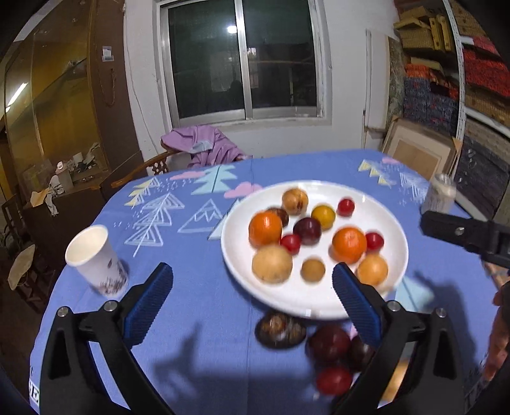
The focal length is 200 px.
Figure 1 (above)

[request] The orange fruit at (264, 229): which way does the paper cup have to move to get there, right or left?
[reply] right
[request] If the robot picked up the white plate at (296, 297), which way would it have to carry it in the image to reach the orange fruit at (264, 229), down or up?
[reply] up
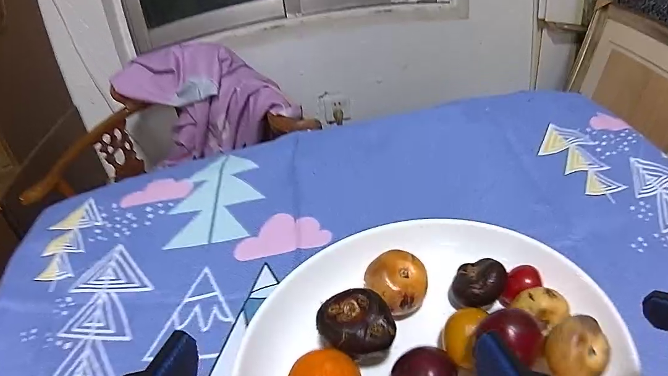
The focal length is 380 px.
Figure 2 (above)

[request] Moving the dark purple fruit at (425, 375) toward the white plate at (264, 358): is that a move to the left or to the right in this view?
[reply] left
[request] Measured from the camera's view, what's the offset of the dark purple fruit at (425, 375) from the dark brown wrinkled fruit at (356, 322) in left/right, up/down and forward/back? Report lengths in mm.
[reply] right by 37, down by 27, back by 17
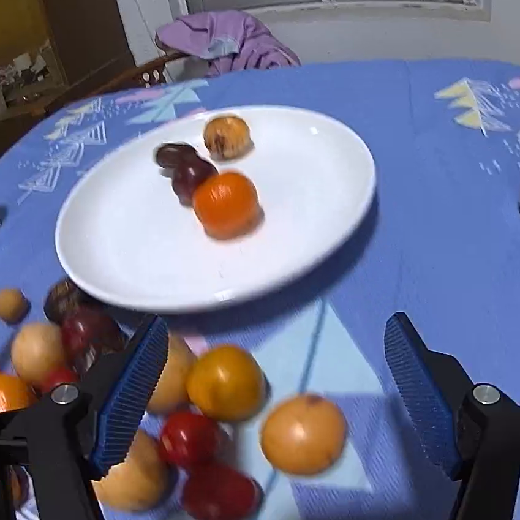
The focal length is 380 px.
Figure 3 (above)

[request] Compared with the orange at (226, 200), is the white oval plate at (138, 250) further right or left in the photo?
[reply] left
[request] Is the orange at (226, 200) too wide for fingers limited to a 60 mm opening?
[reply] No
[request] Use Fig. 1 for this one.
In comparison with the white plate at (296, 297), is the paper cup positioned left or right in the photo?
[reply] left
